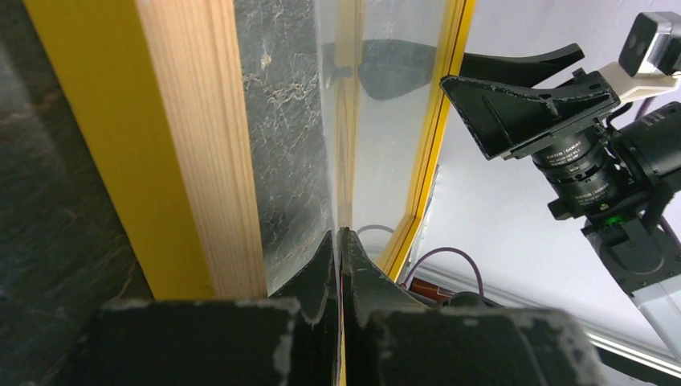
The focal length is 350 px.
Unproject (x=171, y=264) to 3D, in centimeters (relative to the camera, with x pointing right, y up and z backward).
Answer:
(-3.6, -1.4, -7.1)

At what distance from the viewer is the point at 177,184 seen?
63 millimetres

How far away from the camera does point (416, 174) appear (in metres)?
0.37

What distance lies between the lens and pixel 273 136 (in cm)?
10.5

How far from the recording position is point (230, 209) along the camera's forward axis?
70 mm

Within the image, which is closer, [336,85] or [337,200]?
[336,85]

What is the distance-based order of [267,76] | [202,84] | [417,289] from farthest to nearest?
[417,289], [267,76], [202,84]

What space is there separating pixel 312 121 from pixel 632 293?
1.266ft

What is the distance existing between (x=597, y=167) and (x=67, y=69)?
38.1 cm

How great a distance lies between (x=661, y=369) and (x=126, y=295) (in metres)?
0.95

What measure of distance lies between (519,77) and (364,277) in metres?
0.32

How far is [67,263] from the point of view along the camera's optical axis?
58 mm

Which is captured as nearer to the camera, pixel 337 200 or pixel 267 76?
pixel 267 76

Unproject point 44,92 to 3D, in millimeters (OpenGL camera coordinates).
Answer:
(-42, 14, -48)

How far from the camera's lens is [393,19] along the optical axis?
174mm

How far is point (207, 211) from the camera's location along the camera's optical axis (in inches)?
2.66

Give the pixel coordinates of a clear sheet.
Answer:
(378, 121)

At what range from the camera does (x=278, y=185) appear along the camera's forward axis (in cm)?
11.7
